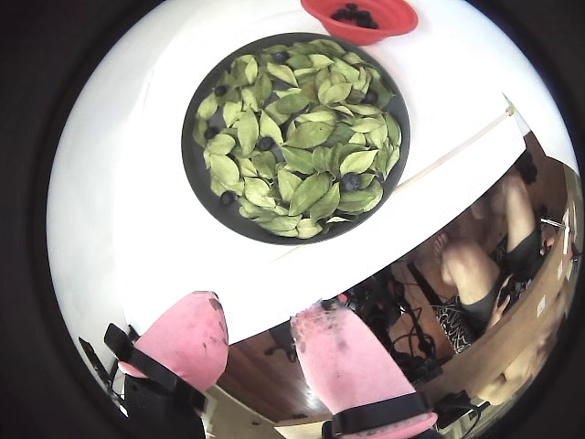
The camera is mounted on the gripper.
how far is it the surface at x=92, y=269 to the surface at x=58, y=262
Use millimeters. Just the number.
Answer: 12
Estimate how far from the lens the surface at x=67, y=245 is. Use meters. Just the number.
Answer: 0.121
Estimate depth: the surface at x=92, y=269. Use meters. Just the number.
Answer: 0.122
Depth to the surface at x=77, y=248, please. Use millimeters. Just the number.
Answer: 122
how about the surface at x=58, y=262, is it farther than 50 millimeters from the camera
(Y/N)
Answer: Y
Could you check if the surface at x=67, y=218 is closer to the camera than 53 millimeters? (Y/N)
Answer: N
